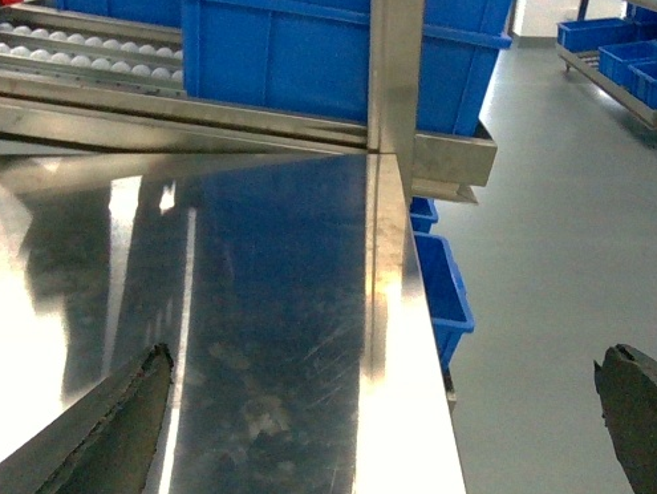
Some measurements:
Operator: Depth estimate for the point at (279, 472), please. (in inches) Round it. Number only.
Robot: 12
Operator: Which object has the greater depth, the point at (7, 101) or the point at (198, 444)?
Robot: point at (7, 101)
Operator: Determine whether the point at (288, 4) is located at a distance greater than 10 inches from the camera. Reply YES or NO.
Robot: YES
